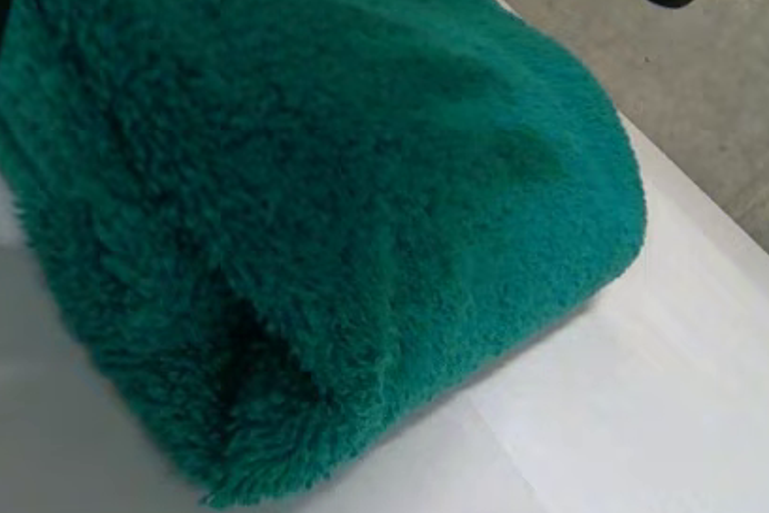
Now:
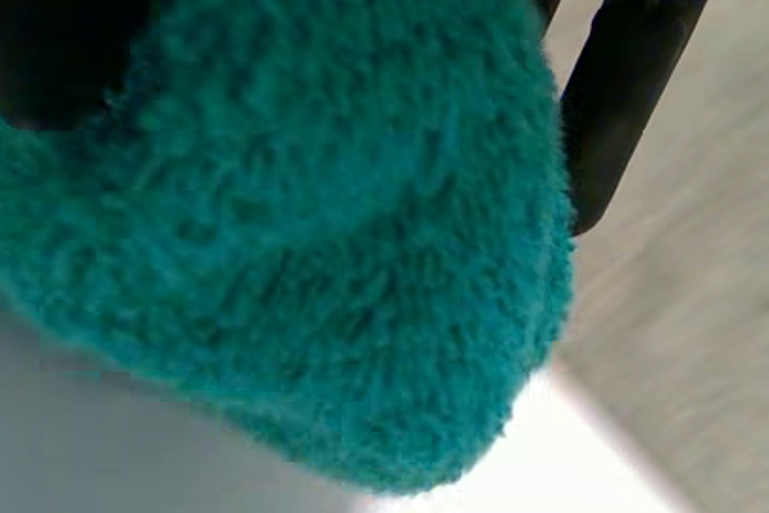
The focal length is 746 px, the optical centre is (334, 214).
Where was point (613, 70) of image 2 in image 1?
moved
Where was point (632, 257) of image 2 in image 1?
out of view
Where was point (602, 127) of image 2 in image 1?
moved
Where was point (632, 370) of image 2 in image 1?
out of view
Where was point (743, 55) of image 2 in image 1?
out of view
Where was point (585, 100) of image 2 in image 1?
moved
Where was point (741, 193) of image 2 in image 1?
out of view
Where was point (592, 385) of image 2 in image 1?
out of view
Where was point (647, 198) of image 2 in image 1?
out of view
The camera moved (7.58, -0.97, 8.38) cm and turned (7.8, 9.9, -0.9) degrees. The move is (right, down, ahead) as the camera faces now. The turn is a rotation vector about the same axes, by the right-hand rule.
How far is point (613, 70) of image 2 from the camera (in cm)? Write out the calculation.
In image 1: it moved, so can't triangulate
Depth by eye ~ 12.2 cm
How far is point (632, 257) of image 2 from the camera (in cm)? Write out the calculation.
In image 1: out of view, so can't triangulate
Depth by eye ~ 56.9 cm
